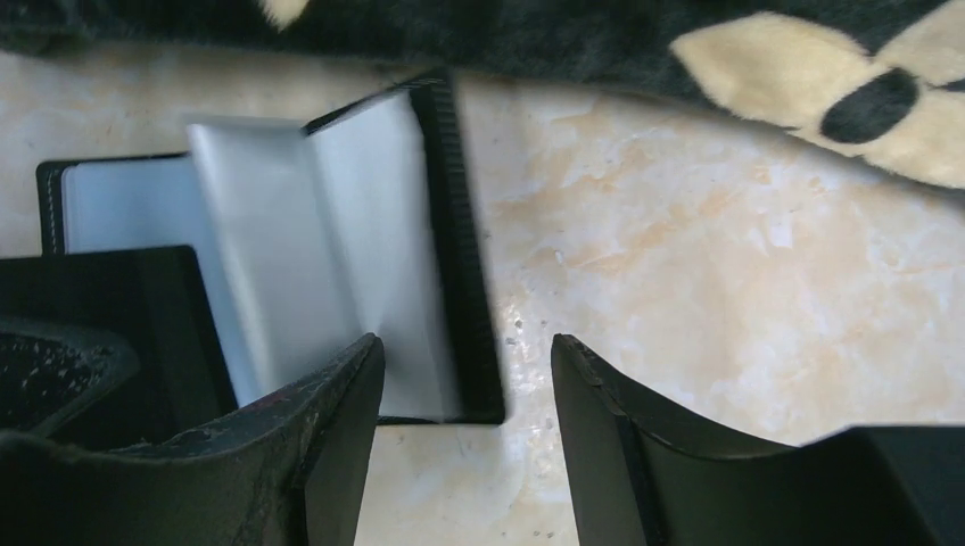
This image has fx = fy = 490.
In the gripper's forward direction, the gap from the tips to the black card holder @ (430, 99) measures forty millimetres.
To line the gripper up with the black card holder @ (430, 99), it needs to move ten millimetres to the left.
